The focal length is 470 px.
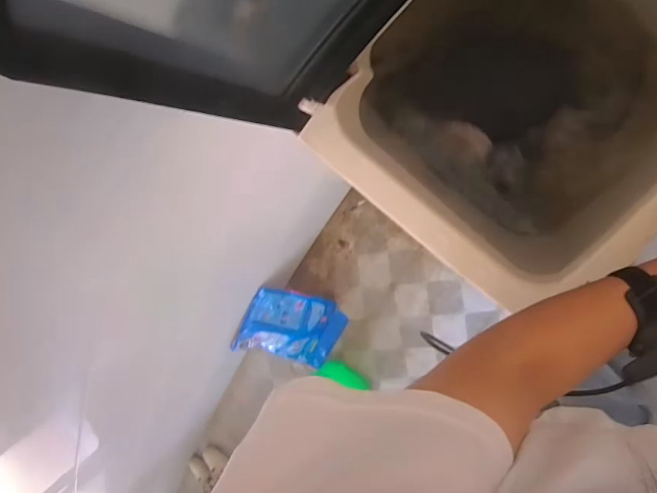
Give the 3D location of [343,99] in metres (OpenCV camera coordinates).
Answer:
(0.009, -0.148, 0.463)

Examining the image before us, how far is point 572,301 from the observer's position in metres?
0.305

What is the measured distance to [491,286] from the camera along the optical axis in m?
0.438

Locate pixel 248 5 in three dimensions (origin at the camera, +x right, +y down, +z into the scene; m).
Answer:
(-0.093, -0.222, 0.399)

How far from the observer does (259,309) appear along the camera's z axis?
1.357 metres

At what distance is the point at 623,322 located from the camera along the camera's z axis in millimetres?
291

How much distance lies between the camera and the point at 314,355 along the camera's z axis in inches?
60.67

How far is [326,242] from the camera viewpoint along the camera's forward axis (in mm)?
1448

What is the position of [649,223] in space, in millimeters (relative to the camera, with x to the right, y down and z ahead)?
(310, -26, 380)

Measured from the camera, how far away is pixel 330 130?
1.512ft

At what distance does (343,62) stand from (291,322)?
3.471 feet

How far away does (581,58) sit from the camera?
0.714m

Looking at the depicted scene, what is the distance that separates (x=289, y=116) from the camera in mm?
460
